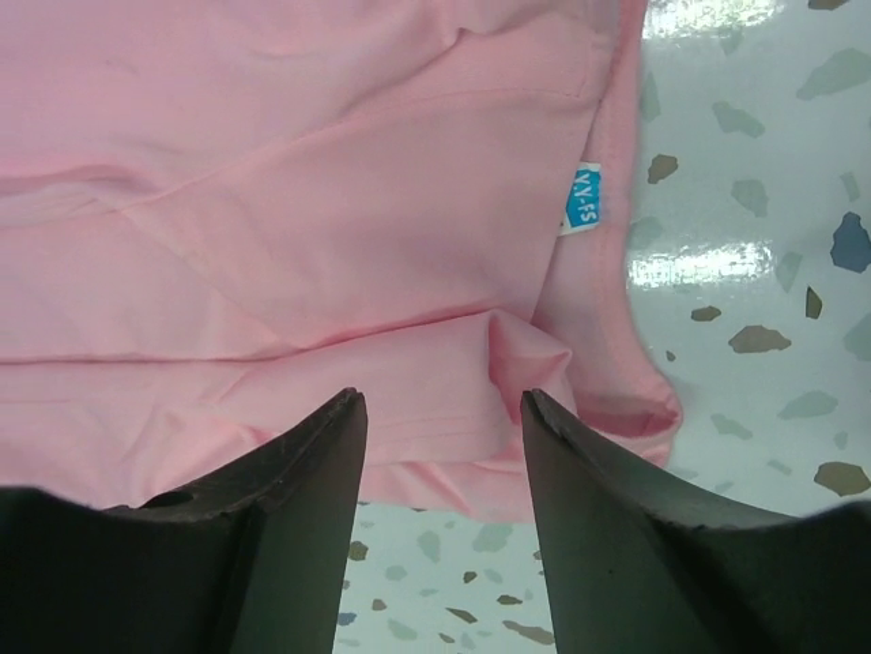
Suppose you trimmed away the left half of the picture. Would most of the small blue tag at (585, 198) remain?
yes
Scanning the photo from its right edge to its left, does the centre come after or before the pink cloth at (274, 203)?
before
